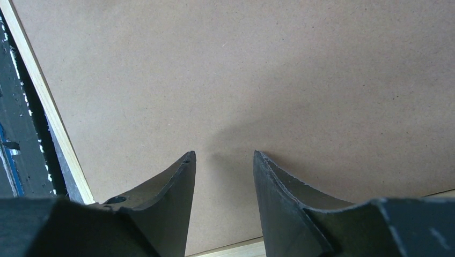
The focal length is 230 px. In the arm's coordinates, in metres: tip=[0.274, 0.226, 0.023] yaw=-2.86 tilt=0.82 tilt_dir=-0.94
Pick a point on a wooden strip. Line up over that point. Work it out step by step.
Wooden strip: pixel (30, 61)
Where the gripper would land: (231, 151)
Error right in the image ≈ -0.204 m
Error up in the image ≈ 0.073 m
Image right, in the arm's axes = (cos(yaw), sin(yaw)) = (cos(-2.86), sin(-2.86)) = (-0.961, -0.278)
Image up, in the arm's axes = (-sin(yaw), cos(yaw)) = (0.278, -0.961)
Move = error right · image right + error up · image up = -0.204 · (-0.961, -0.278) + 0.073 · (0.278, -0.961) = (0.216, -0.013) m
Target = tip + move = (0.274, 0.226) + (0.216, -0.013) = (0.490, 0.213) m
Distance to move = √(0.216² + (-0.013)²) = 0.216 m
Lined up to begin with (within 0.02 m)? 0.216 ≥ 0.02, so no
